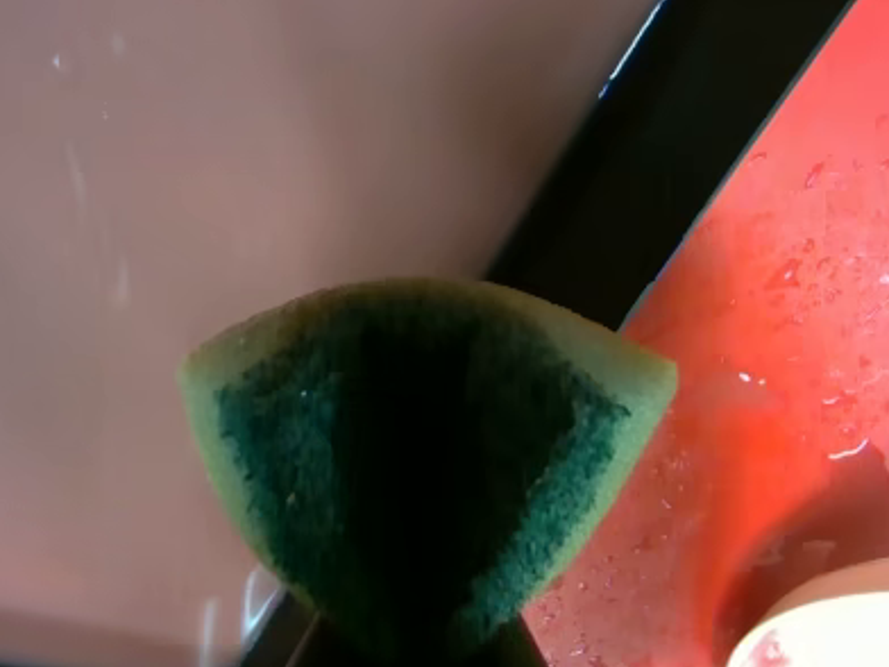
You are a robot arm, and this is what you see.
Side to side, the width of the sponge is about 40 mm.
